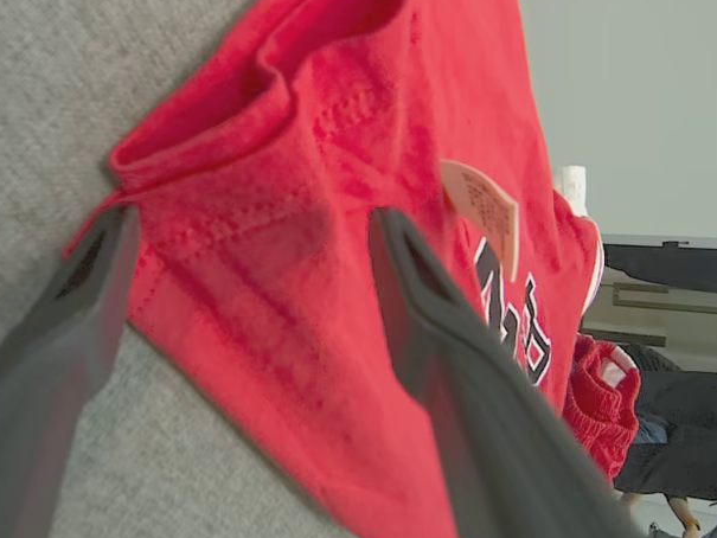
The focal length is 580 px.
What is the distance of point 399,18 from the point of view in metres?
0.122

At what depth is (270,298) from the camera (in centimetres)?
11.8

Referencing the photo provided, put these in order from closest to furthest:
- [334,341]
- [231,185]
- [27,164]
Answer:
[27,164] → [231,185] → [334,341]

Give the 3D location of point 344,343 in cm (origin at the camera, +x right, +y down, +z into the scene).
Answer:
(-0.4, 1.6, 13.5)

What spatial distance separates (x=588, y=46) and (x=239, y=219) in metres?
0.739

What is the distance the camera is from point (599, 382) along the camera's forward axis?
0.494 m

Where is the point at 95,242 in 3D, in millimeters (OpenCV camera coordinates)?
(-38, -3, 80)

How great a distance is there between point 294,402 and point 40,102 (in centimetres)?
8.9

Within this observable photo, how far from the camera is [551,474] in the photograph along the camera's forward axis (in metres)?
0.070

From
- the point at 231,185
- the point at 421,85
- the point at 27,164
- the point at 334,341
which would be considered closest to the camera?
the point at 27,164

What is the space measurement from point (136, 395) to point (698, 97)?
0.811 metres

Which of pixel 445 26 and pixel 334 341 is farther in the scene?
pixel 445 26

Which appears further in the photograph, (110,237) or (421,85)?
(421,85)

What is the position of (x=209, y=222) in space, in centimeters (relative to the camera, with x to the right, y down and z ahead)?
(-2.7, -0.8, 10.2)

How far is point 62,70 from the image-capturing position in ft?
0.239

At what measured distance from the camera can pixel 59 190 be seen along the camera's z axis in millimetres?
78

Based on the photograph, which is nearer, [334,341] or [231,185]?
[231,185]

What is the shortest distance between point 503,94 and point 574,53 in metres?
0.588

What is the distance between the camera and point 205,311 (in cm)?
11.2

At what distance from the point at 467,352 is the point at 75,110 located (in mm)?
64

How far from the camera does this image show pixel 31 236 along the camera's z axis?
7.6 centimetres

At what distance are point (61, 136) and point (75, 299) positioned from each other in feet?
0.078

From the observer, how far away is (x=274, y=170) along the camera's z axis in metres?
0.102
